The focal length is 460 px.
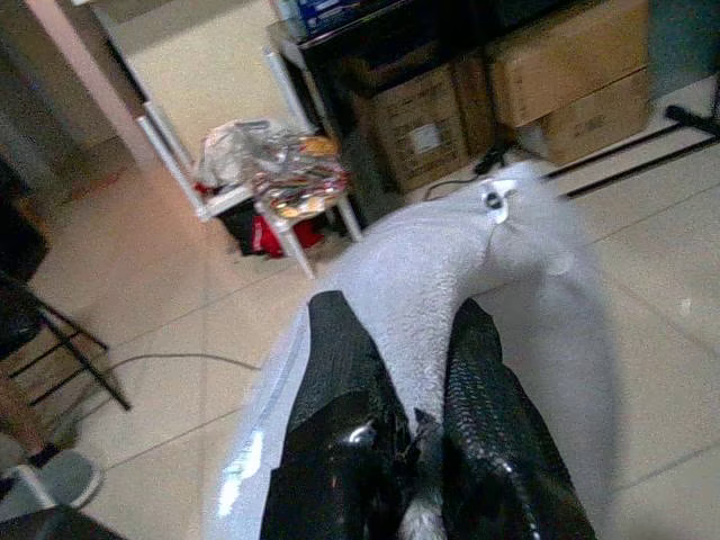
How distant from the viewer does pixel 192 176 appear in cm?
160.2

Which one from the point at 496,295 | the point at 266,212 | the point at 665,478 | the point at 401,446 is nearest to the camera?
the point at 401,446

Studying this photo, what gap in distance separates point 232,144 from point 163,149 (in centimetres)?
22.2

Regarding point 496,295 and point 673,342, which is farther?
point 673,342

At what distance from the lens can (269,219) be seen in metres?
1.52

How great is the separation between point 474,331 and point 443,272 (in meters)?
0.01

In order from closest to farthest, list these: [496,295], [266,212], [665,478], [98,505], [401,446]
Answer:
1. [401,446]
2. [496,295]
3. [665,478]
4. [98,505]
5. [266,212]

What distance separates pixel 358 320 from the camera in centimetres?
7.4

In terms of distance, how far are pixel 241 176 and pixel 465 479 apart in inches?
63.87

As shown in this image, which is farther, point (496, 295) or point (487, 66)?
point (487, 66)

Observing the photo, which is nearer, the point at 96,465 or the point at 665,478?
the point at 665,478

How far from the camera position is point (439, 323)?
0.227ft

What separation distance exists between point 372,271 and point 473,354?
2.4 centimetres

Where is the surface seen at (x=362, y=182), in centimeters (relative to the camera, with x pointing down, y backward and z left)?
(-23.3, -130.3, -0.7)

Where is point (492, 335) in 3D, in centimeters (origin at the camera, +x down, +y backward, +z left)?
(1.1, -7.3, -2.1)

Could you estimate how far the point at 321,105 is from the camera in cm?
118.4

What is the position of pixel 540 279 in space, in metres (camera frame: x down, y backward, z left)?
(0.004, -0.119, -0.047)

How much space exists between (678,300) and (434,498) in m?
1.13

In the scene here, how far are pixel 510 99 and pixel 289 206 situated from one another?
2.299 ft

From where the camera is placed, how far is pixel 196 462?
1.09 m

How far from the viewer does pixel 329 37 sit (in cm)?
107.7

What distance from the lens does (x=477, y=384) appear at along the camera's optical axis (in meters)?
0.06

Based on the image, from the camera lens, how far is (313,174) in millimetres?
1275
